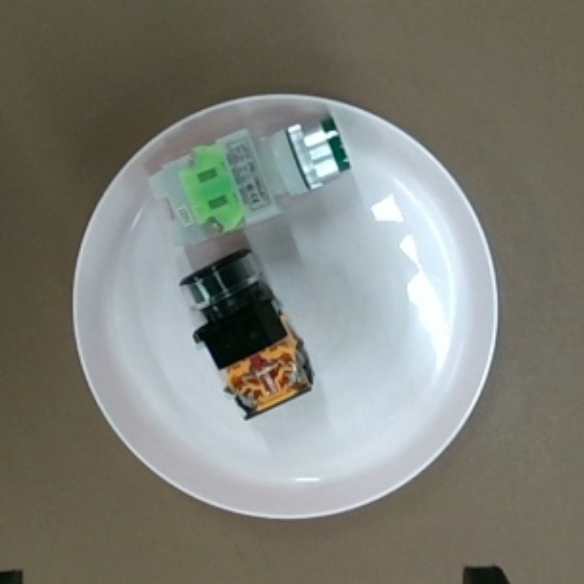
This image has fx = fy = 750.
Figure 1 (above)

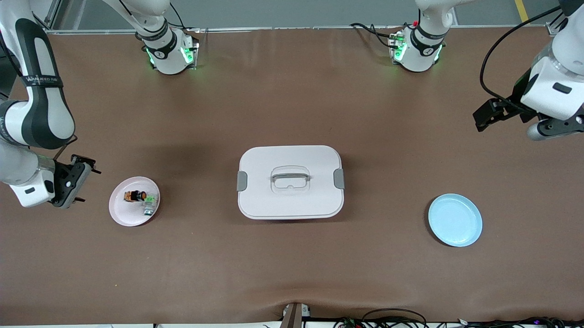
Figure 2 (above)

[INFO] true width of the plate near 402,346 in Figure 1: 7.3 in
